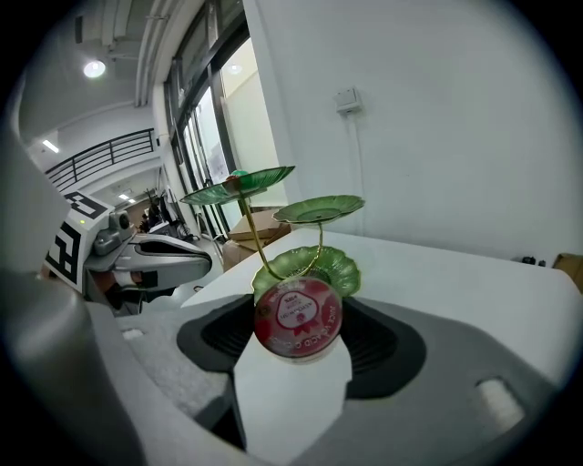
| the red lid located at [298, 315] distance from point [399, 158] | 53.5 centimetres |
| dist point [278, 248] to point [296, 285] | 44.5 centimetres |
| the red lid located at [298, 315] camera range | 8.3 centimetres |
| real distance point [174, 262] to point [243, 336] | 10.3 centimetres |
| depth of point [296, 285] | 10.4 centimetres |
